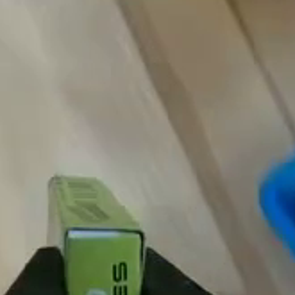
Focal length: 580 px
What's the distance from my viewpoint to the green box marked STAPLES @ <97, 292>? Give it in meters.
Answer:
0.086
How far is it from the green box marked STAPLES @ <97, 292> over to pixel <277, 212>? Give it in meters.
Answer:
0.120
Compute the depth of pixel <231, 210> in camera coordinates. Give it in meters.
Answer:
0.252
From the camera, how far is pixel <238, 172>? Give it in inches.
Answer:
10.0
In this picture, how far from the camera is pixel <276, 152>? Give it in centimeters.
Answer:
25.5
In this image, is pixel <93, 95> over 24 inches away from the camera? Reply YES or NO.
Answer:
NO
